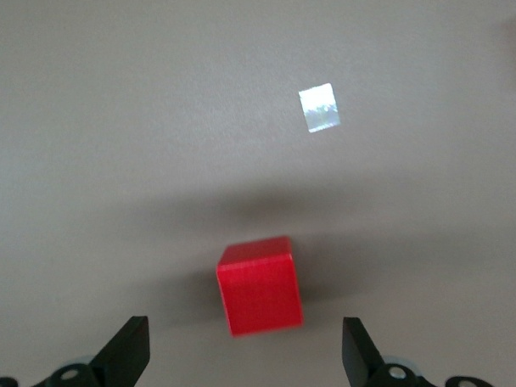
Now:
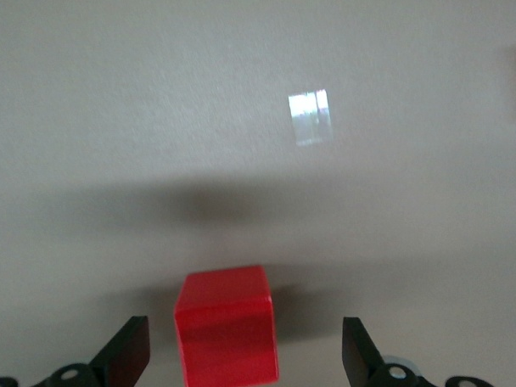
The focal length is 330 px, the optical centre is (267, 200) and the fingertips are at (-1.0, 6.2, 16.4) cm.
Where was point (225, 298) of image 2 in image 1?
[256, 258]
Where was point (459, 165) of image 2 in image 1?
[460, 137]
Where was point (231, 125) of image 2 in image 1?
[253, 120]
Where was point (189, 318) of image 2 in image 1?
[228, 275]
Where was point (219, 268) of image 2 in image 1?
[252, 239]
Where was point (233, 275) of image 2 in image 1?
[264, 243]
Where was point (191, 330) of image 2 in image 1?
[230, 283]
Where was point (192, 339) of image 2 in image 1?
[231, 290]
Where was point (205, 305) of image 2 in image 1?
[240, 263]
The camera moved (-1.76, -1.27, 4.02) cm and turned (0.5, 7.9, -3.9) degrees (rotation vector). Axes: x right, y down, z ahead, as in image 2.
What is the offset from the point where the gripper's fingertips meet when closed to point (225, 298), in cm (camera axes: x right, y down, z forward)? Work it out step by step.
Same point in image 1: (256, 258)
Lens distortion: small
Corrected for the turn = (256, 258) rotated by (-0.5, -7.9, 3.9) degrees = (206, 259)
Disparity in y = 259 - 298 = -39 px
Pixels from centre = 259 - 200 = 59 px
Depth = (focal length * move down - pixels from centre * move ahead) / disparity = (330 * (-1.27) - 59 * 4.02) / (-39) = (-419.1 - 237.18) / (-39) = -656.28 / (-39) = 16.8 cm
Right of the camera = (x - centre x) * depth / focal length = (225 - 267) * 16.8 / 330 = -2.1 cm
Down from the camera = (y - centre y) * depth / focal length = (298 - 200) * 16.8 / 330 = 5.0 cm
Offset = (right, down, depth) - fingertips = (-2.1, 5.0, 16.8) - (-1.0, 6.2, 16.4) = (-1.1, -1.2, 0.4) cm
Between the fingers? maybe
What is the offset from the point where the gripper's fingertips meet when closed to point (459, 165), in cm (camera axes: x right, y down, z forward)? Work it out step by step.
Same point in image 1: (460, 137)
Lens distortion: small
Corrected for the turn = (460, 137) rotated by (-0.5, -7.9, 3.9) degrees = (406, 155)
Disparity in x = 406 - 459 = -53 px
Pixels from centre = 406 - 267 = 139 px
Depth = (focal length * move right - pixels from centre * move ahead) / disparity = (330 * (-1.76) - 139 * 4.02) / (-53) = (-580.8 - 558.78) / (-53) = -1139.58 / (-53) = 21.5 cm
Right of the camera = (x - centre x) * depth / focal length = (459 - 267) * 21.5 / 330 = 12.5 cm
Down from the camera = (y - centre y) * depth / focal length = (165 - 200) * 21.5 / 330 = -2.3 cm
Offset = (right, down, depth) - fingertips = (12.5, -2.3, 21.5) - (-1.0, 6.2, 16.4) = (13.5, -8.5, 5.1) cm
Between the fingers? no
